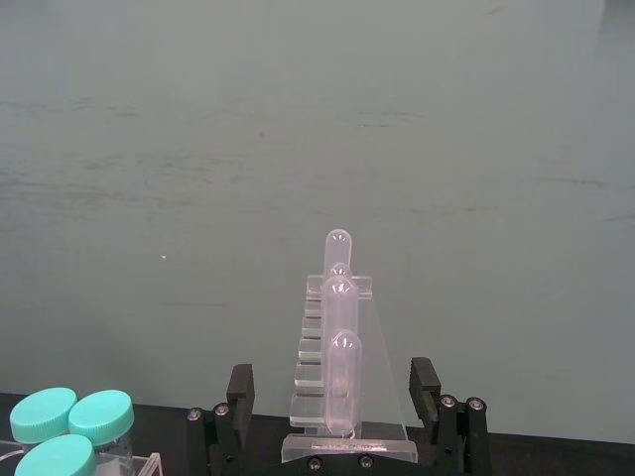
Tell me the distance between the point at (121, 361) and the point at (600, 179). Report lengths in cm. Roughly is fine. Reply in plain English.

The distance of the point at (121, 361) from the point at (600, 179) is about 83 centimetres.

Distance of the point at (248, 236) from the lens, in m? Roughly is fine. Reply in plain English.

The camera is separated from the point at (248, 236) by 0.61 metres.

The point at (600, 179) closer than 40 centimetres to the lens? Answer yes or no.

No.

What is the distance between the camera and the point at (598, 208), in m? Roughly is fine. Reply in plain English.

The distance from the camera to the point at (598, 208) is 0.54 metres.

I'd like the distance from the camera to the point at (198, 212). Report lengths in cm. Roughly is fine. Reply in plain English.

In this image, the depth of the point at (198, 212) is roughly 61 centimetres.

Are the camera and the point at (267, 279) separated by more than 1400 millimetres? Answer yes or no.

No.

